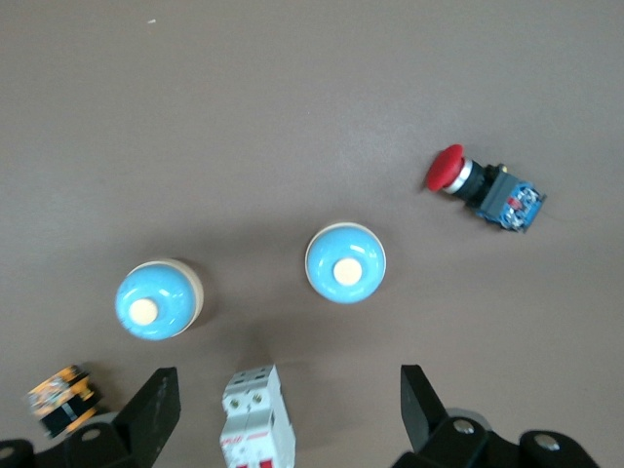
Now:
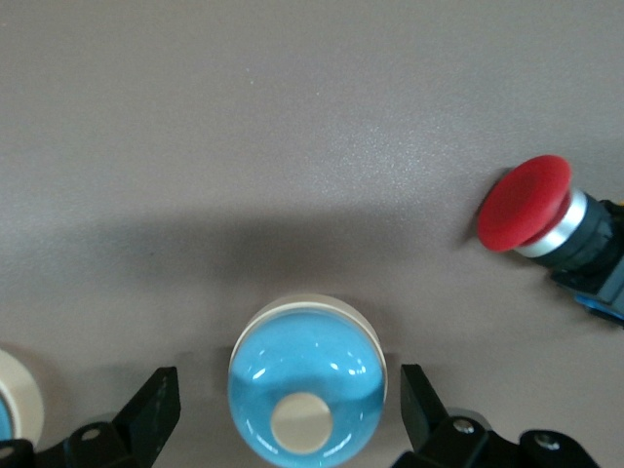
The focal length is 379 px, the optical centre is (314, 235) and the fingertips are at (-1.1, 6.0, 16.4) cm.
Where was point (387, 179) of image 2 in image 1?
[380, 159]
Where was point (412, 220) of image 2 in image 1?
[394, 180]
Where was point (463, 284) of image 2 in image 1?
[422, 211]
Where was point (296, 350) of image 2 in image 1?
[340, 243]
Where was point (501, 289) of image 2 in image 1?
[442, 213]
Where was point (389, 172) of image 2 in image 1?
[381, 155]
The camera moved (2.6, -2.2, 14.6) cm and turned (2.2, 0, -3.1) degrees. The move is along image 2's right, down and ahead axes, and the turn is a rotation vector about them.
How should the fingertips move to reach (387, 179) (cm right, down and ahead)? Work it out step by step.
In image 1: (380, 159)
Lens distortion: small
Without the rotation = (380, 159) rotated by (-2.2, 0, 3.1) degrees = (383, 178)
Shift in x = 383 - 387 = -4 px, too small to triangulate
Depth ~ 15.1 cm
Right of the camera = (x - centre x) * depth / focal length = (387 - 314) * 15.1 / 379 = 2.9 cm
Down from the camera = (y - centre y) * depth / focal length = (179 - 235) * 15.1 / 379 = -2.2 cm
From the fingertips = (right, down, depth) - fingertips = (2.9, -2.2, 15.1) - (-1.1, 6.0, 16.4) = (4.0, -8.2, -1.3) cm
If I closed now, would that point be between the fingertips? no
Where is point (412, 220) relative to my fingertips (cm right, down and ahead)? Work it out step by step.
In image 1: (394, 180)
Lens distortion: small
Without the rotation = (394, 180) rotated by (-2.2, 0, 3.1) degrees = (396, 199)
Shift in y = 199 - 220 = -21 px
Pixels from centre = 199 - 235 = -36 px
Depth = (focal length * move down - pixels from centre * move ahead) / shift = (379 * (-2.2) - (-36) * 14.6) / (-21) = (-833.8 - (-525.6)) / (-21) = -308.2 / (-21) = 14.7 cm
Right of the camera = (x - centre x) * depth / focal length = (412 - 314) * 14.7 / 379 = 3.8 cm
Down from the camera = (y - centre y) * depth / focal length = (220 - 235) * 14.7 / 379 = -0.6 cm
From the fingertips = (right, down, depth) - fingertips = (3.8, -0.6, 14.7) - (-1.1, 6.0, 16.4) = (4.9, -6.6, -1.7) cm
If I closed now, would that point be between the fingertips? no
